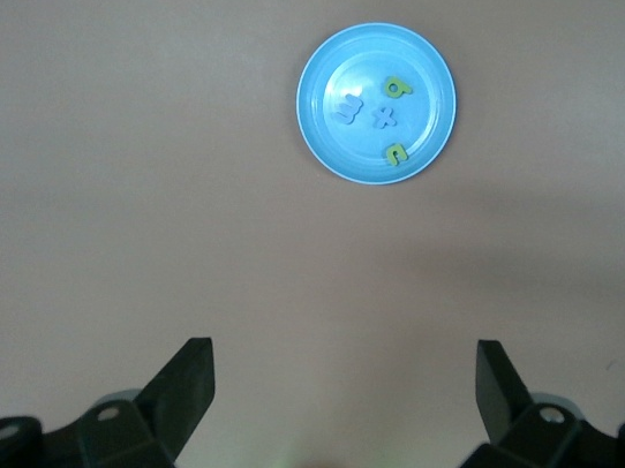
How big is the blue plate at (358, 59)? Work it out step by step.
Actual size ≈ 19.9 cm
Opposite edges: (375, 23), (375, 185)
Apparent size = 185 - 23 = 162 px
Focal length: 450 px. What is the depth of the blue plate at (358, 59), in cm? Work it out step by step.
Distance = focal length * actual size / apparent size = 450 * 19.9 / 162 = 55.3 cm
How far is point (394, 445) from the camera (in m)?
0.667
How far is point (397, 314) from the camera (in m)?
0.631
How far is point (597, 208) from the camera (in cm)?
60.2
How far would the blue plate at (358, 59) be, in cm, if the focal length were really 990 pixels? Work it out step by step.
Distance = focal length * actual size / apparent size = 990 * 19.9 / 162 = 121.6 cm
